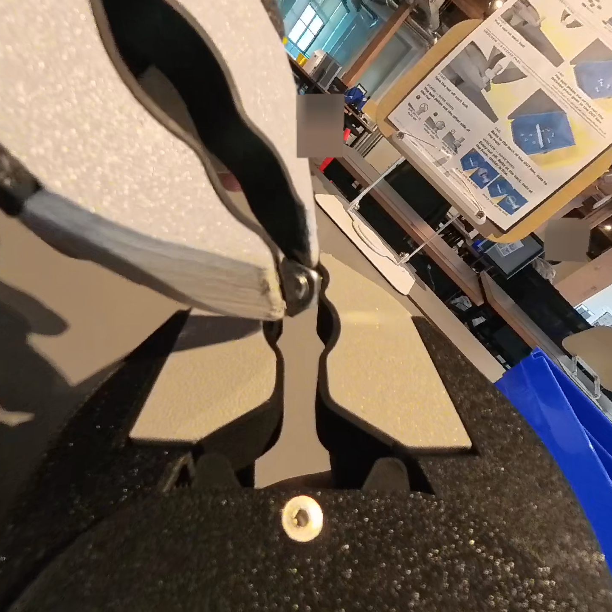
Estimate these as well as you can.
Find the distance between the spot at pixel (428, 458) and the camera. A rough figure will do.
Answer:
6 centimeters
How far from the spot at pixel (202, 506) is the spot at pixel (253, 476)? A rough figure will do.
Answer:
14 centimeters
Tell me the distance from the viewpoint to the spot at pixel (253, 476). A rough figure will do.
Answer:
18 centimeters
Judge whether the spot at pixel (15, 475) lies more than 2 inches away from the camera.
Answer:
yes
